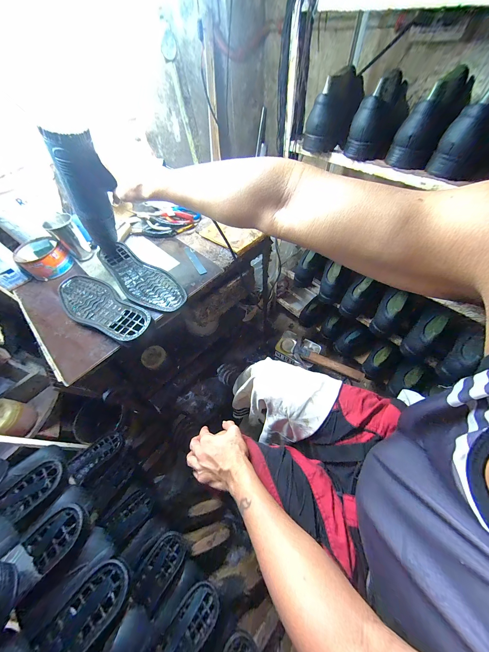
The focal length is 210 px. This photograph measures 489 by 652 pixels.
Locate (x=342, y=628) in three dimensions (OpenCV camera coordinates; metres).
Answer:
(0.091, 0.283, 0.200)

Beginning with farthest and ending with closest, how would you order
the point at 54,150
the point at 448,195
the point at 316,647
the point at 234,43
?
the point at 234,43 → the point at 54,150 → the point at 316,647 → the point at 448,195

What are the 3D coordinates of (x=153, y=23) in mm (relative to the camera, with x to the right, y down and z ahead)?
(-265, -880, 621)

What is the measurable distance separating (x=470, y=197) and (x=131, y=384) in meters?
0.979

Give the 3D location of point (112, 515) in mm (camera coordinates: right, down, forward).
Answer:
(-363, 521, 587)

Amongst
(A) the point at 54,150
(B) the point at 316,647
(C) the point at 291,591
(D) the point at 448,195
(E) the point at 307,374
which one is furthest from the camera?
(E) the point at 307,374

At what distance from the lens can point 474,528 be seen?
178 millimetres

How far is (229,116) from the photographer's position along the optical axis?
87.0cm

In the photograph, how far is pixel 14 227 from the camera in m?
0.563

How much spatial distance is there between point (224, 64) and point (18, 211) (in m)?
0.849

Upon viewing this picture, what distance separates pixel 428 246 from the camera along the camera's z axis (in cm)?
18.2

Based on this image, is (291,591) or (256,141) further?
(256,141)

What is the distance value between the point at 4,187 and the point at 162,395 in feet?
2.482

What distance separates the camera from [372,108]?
1.383 ft

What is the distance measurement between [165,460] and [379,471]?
0.742 m

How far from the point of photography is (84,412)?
0.751 meters

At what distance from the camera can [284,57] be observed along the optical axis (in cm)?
47.9

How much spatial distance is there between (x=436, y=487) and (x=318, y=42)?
1.081 m

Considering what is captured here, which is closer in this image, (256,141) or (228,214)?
(228,214)

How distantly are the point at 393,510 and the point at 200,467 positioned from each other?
0.303 meters

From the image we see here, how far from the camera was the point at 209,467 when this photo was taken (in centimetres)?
39.4

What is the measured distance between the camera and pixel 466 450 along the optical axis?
0.193 metres

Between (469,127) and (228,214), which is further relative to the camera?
(469,127)
